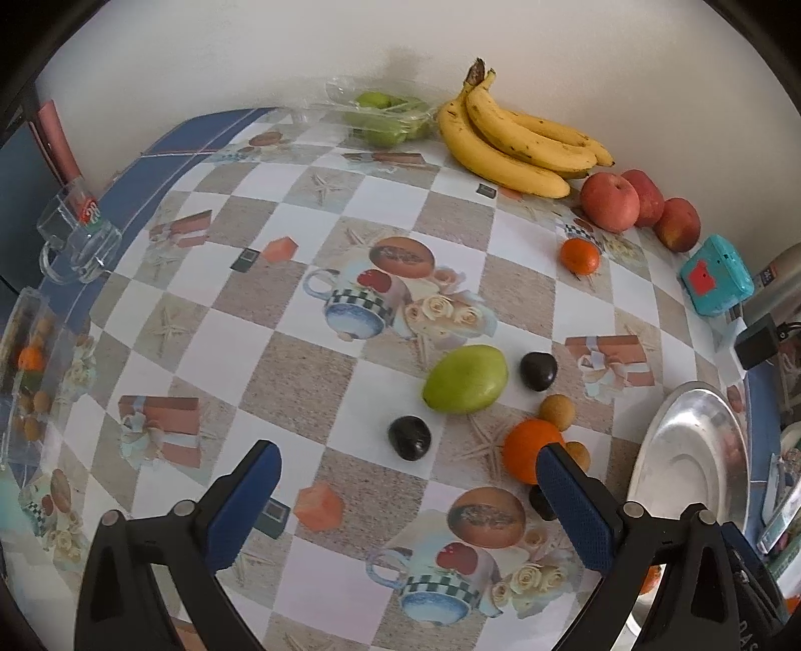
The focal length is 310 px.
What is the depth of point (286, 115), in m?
0.352
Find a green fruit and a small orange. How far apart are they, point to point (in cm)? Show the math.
Green fruit: pixel (468, 378), depth ≈ 17.0 cm
Small orange: pixel (526, 439), depth ≈ 16.3 cm
Difference across the image ≈ 4.9 cm
Depth difference = 17.0 - 16.3 = 0.7 cm
Total distance = √(difference across the image² + depth difference²) = √(4.9² + 0.7²) = 4.9 cm
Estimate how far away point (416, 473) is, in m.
0.178
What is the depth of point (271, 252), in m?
0.236
